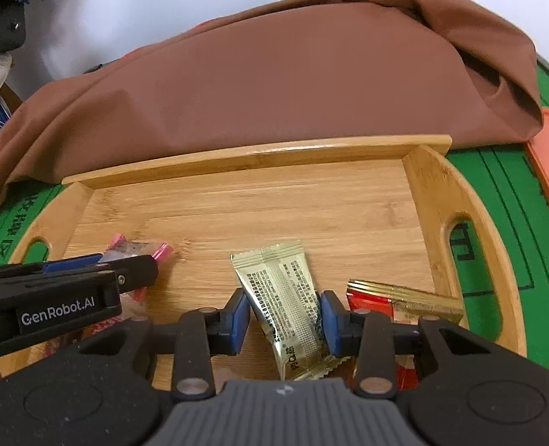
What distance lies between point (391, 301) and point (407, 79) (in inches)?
8.44

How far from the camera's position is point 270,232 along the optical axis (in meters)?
0.213

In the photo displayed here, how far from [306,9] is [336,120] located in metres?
0.175

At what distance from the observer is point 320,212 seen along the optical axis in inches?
8.48

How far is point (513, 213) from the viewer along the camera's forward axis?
19.3 cm

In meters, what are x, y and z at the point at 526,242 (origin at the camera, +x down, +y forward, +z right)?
(0.015, 0.176, 0.185)

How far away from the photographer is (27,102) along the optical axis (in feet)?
1.109

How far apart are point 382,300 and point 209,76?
25.1 centimetres

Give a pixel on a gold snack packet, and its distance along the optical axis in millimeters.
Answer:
[285, 302], 138 millimeters

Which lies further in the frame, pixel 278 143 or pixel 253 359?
pixel 278 143

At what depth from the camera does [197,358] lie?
69 mm

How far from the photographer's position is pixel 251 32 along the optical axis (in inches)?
11.34

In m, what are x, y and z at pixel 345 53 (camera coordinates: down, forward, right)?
(-0.167, 0.272, 0.069)

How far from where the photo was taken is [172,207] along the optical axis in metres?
0.247

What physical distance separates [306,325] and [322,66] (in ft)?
0.776

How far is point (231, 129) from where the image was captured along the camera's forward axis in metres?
0.262

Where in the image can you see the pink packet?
(137, 248)

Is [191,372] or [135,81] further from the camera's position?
[135,81]

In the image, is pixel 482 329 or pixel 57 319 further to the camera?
pixel 482 329
